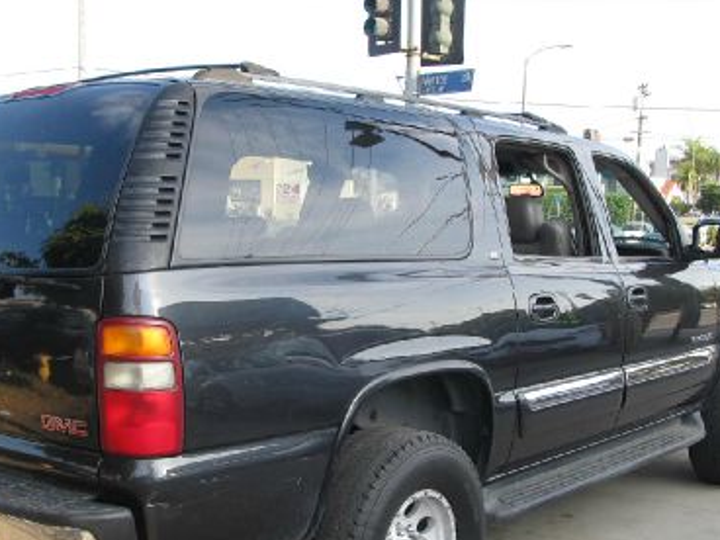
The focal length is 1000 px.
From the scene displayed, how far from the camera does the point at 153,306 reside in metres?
2.70

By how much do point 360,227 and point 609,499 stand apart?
2844 millimetres

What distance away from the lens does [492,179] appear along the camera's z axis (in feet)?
13.6

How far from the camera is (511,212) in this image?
14.0ft

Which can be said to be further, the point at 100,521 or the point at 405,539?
the point at 405,539

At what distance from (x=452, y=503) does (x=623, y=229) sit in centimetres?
221

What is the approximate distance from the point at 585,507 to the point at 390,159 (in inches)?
102

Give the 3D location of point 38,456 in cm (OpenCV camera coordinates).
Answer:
(-93, 54, 284)

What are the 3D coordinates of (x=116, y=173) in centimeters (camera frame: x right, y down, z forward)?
(-70, -28, 287)

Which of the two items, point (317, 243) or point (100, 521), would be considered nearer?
point (100, 521)

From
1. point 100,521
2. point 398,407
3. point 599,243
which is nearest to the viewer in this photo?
point 100,521

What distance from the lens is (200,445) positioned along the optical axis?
9.07 feet

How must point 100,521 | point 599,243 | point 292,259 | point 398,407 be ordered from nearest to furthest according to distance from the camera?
point 100,521 < point 292,259 < point 398,407 < point 599,243

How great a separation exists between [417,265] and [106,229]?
47.7 inches

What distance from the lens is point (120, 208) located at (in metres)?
2.80

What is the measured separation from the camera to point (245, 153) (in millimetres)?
3108

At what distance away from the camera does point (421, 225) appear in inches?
146

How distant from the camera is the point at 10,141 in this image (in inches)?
129

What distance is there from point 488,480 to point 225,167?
1746mm

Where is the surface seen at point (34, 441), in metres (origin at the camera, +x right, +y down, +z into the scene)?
(-0.95, 0.50, 2.85)

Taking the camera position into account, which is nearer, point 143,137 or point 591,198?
point 143,137

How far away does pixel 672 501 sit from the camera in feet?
18.0

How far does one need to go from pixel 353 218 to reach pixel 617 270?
5.85 ft
